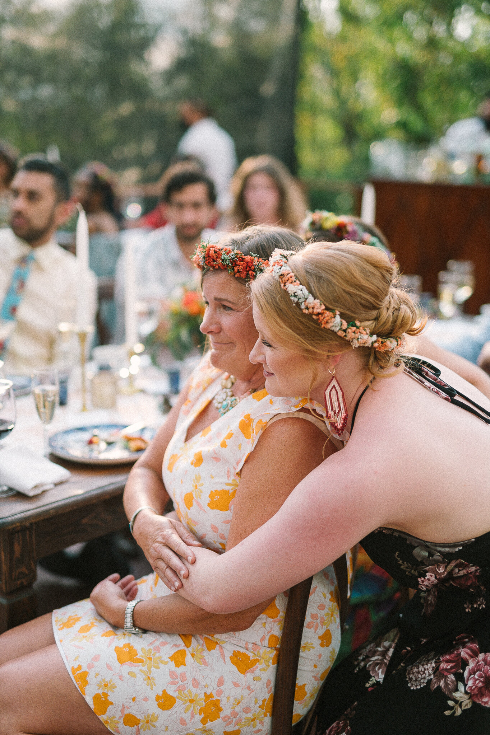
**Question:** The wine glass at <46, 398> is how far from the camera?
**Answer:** Around 168 centimeters.

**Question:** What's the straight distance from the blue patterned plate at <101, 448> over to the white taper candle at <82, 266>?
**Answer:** I get 36 centimeters.

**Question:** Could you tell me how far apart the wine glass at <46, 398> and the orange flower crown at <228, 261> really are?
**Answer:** About 43 centimeters.

